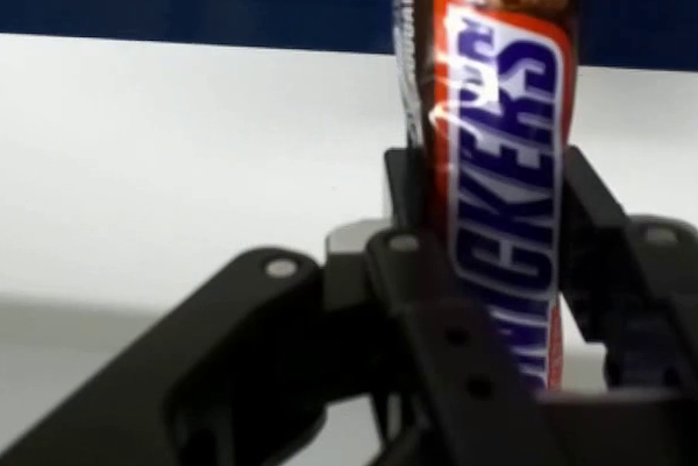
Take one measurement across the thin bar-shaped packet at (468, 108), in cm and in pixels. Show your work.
Physical span: about 2.8 cm
Opposite edges: (405, 107), (571, 110)
Span in pixels = sqrt((571 - 405)^2 + (110 - 107)^2) = 166 px
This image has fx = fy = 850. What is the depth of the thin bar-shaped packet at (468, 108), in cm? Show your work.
Depth = focal length * physical span / span in pixels = 850 * 2.8 / 166 = 14.3 cm
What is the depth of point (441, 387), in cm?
8.7
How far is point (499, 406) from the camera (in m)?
0.084
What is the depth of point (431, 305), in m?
0.103
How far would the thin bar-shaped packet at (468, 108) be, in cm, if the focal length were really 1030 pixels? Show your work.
Depth = focal length * physical span / span in pixels = 1030 * 2.8 / 166 = 17.4 cm
